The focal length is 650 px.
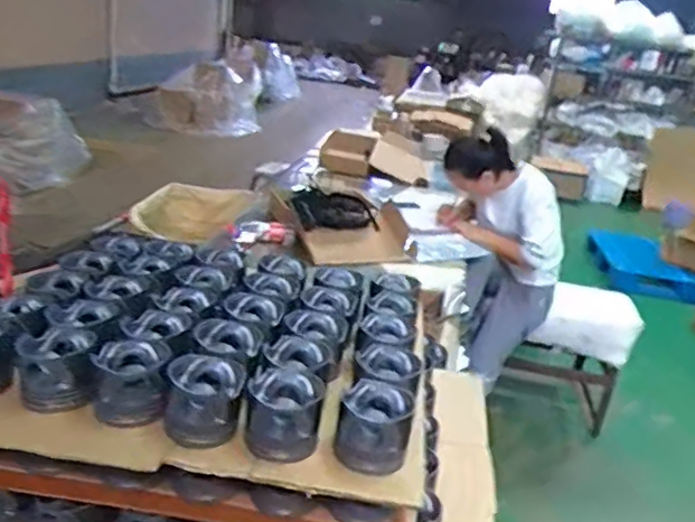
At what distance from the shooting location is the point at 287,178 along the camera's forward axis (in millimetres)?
2922

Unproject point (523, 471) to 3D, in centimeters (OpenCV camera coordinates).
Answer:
(61.9, 73.9, 228.6)

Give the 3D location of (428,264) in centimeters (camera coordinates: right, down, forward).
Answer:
(27.3, 1.3, 220.1)

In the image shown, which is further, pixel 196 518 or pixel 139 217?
pixel 139 217

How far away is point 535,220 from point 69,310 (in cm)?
186.2

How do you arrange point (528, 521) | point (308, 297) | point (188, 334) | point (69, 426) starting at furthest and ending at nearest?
point (528, 521), point (308, 297), point (188, 334), point (69, 426)

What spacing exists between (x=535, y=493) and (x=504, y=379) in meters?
0.669

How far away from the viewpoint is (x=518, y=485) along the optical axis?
7.389 feet

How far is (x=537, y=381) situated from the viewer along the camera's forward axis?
2.829 m

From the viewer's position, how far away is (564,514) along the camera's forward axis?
2.243m

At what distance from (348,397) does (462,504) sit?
318 mm

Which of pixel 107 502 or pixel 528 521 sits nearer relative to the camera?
pixel 107 502

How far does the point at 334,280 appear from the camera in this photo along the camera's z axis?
45.35 inches

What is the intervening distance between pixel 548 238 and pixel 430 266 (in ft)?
1.761

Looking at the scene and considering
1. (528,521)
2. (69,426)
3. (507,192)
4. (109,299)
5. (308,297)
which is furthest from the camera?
(507,192)

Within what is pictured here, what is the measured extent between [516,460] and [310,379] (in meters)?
1.754

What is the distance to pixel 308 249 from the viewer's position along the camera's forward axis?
222.5cm

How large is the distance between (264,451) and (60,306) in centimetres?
36.7

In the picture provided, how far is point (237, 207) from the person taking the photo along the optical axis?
9.414 feet

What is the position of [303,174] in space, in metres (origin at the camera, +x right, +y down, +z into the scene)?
(-0.192, -0.381, 2.851)

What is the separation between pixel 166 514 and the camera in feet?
2.551

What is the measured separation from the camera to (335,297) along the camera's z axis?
1043 mm

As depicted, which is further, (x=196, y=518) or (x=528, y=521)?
(x=528, y=521)
